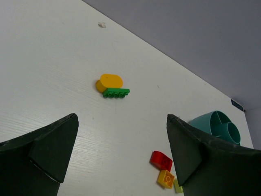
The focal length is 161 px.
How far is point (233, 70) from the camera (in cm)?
65.9
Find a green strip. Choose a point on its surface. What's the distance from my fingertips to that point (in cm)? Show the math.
Where the fingertips would meet: pixel (121, 117), depth: about 14.9 cm
Green strip: pixel (116, 93), depth: about 39.6 cm
Ahead = object depth - fingertip depth = 39.6 - 14.9 = 24.7 cm
Right of the fingertips: about -2.2 cm
Down from the fingertips: about -3.2 cm
Straight-line distance = sqrt(ahead^2 + right^2 + down^2) = sqrt(24.7^2 + (-2.2)^2 + (-3.2)^2) = 25.0 cm
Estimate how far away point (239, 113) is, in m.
0.796
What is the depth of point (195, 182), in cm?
8.5
